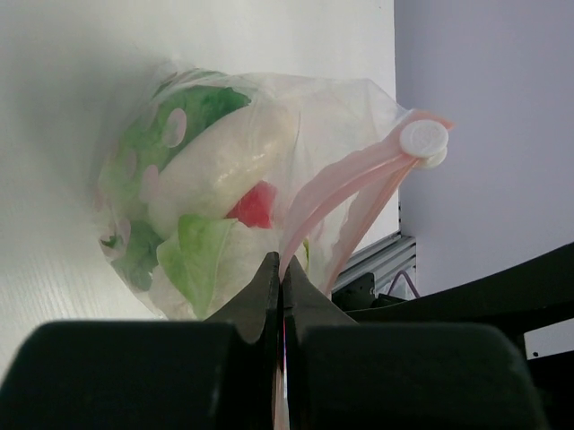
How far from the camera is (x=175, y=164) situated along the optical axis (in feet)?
0.780

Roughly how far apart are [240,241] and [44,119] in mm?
214

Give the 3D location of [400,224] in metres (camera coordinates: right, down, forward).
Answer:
(0.273, 0.015, 0.850)

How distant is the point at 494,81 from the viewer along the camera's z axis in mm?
667

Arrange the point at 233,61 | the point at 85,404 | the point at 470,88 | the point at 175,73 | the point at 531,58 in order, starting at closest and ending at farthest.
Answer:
the point at 85,404, the point at 175,73, the point at 233,61, the point at 531,58, the point at 470,88

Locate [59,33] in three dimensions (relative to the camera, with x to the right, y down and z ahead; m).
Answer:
(-0.190, -0.154, 0.287)

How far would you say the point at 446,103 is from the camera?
73.5 cm

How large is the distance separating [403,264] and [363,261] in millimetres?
165

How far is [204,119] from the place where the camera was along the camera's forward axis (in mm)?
246

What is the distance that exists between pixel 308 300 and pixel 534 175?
738 millimetres

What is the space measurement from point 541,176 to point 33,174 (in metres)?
0.780

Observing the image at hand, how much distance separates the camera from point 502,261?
73.1 centimetres

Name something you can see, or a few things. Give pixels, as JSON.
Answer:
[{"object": "bag", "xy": [332, 112]}, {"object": "pink zipper", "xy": [327, 186]}]

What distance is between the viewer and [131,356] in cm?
3.2

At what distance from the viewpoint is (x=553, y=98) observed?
61.3 centimetres

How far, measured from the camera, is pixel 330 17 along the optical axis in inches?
21.37

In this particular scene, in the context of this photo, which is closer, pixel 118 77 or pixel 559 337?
pixel 118 77

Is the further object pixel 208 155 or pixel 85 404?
pixel 208 155
